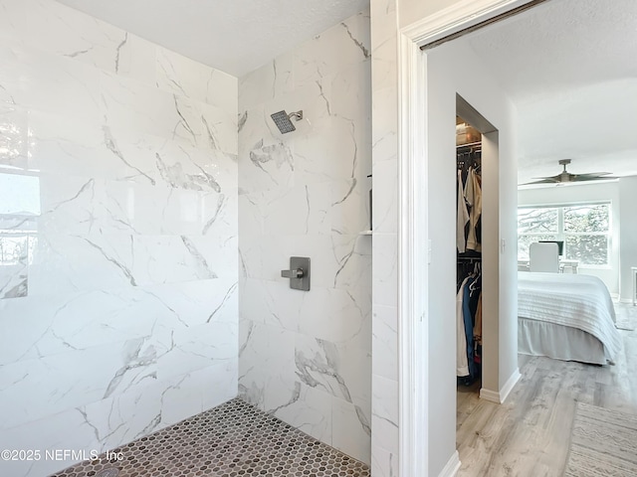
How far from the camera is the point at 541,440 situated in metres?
2.04

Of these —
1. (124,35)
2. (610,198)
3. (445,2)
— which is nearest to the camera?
(445,2)

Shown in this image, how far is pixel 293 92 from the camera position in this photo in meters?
2.05

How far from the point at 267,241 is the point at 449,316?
3.85ft

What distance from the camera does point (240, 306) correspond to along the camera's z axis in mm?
2375

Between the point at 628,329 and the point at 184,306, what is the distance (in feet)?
18.9

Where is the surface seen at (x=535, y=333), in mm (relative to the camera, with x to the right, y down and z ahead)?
(2328, 1018, 3600)

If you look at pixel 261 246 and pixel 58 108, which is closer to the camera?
pixel 58 108

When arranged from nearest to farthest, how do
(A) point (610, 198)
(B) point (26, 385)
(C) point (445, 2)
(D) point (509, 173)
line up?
(C) point (445, 2), (B) point (26, 385), (D) point (509, 173), (A) point (610, 198)

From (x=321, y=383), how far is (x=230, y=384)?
794mm

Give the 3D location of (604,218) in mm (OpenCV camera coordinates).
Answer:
(6030, -430, 7086)

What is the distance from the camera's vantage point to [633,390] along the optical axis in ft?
8.93

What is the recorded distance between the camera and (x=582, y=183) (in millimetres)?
7176

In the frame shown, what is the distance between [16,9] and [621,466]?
12.4ft

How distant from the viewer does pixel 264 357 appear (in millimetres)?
2203

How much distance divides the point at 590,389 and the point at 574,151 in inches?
131

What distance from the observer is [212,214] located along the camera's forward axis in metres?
2.26

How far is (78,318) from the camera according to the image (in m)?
1.68

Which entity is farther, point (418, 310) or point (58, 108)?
point (58, 108)

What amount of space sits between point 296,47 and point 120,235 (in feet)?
4.87

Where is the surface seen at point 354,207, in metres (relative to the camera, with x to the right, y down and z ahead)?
(0.19, -0.16, 1.76)

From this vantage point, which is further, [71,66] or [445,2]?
[71,66]

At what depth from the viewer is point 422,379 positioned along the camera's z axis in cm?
137
